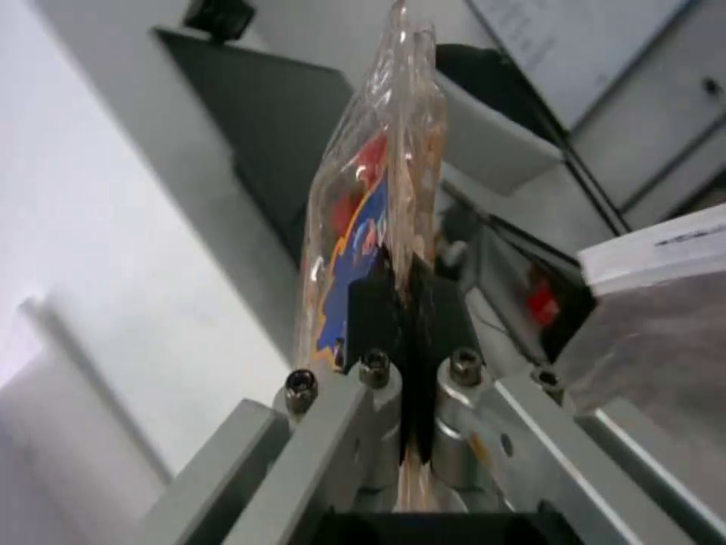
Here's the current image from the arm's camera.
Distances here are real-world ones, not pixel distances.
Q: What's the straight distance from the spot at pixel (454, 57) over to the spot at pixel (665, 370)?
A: 1.379 metres
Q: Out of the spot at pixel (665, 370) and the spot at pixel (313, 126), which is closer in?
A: the spot at pixel (665, 370)
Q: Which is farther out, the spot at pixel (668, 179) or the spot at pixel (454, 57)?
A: the spot at pixel (668, 179)
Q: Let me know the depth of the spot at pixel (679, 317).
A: 0.262 metres
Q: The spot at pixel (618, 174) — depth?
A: 2.503 metres
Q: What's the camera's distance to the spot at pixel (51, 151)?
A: 0.899 metres
